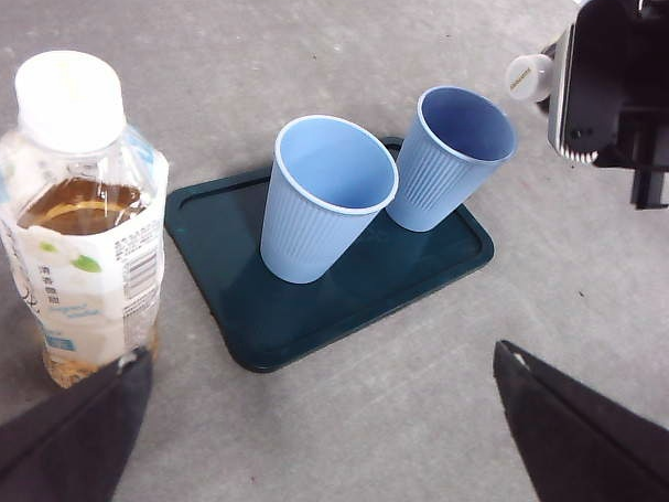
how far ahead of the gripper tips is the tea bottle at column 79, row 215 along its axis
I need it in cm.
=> For the fingertips to be even with the tea bottle at column 79, row 215, the arm must advance 6.1 cm.
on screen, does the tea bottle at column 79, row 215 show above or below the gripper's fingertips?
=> In the photo, the tea bottle at column 79, row 215 is above the gripper's fingertips.
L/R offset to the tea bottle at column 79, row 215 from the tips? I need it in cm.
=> The lateral move that lines the hand up with the tea bottle at column 79, row 215 is 8.6 cm to the left.
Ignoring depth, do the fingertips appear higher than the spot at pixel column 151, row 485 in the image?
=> Yes.
